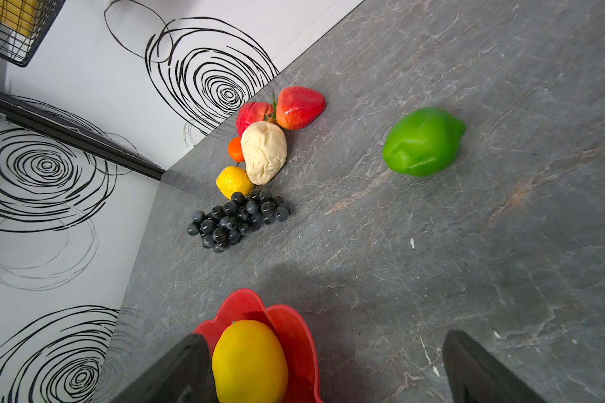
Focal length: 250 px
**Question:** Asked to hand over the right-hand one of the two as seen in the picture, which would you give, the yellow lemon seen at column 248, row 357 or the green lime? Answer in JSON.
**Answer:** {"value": "the green lime"}

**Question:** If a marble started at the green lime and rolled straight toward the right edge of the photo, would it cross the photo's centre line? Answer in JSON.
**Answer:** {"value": "no"}

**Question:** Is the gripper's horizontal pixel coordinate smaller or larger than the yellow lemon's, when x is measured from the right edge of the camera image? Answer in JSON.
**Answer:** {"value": "smaller"}

